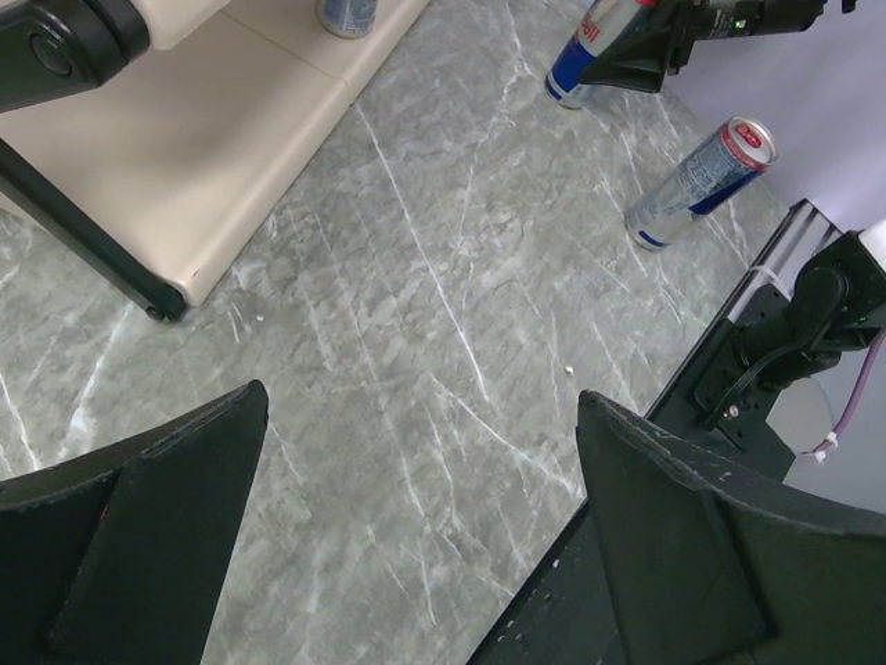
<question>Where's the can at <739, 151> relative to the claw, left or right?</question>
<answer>Right.</answer>
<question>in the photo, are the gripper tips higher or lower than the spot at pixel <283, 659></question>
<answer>Higher.</answer>
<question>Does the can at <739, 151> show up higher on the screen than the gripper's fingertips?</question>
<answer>Yes.</answer>
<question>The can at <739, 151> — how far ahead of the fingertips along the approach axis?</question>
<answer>Approximately 307 millimeters.</answer>
